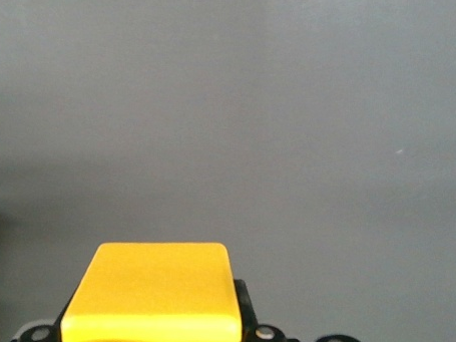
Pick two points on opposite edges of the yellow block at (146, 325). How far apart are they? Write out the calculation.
Actual size ≈ 5.0 cm
Opposite edges: (61, 325), (241, 325)
Size in the image = 241 - 61 = 180 px
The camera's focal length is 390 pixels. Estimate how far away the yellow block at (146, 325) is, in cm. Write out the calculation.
Depth = focal length * actual size / size in the image = 390 * 5.0 / 180 = 10.8 cm
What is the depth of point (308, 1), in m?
0.496
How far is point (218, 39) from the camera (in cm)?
51.0
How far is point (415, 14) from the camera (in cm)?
50.1
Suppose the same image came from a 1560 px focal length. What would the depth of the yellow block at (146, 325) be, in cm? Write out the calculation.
Depth = focal length * actual size / size in the image = 1560 * 5.0 / 180 = 43.3 cm
